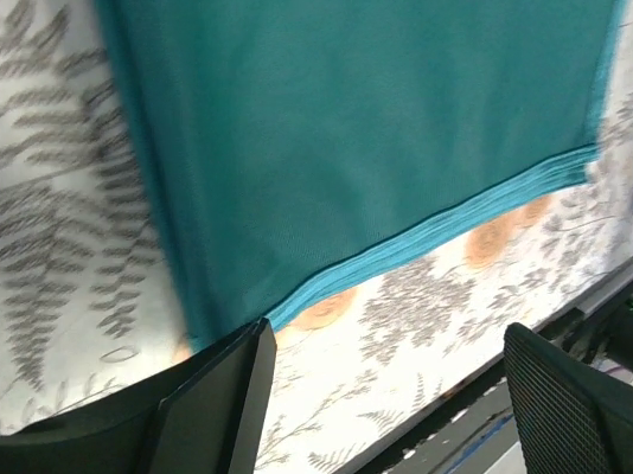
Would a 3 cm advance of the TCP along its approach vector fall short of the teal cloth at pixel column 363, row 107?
Yes.
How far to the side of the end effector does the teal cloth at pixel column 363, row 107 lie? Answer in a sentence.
The off-center distance of the teal cloth at pixel column 363, row 107 from the gripper centerline is 0.7 cm to the left.
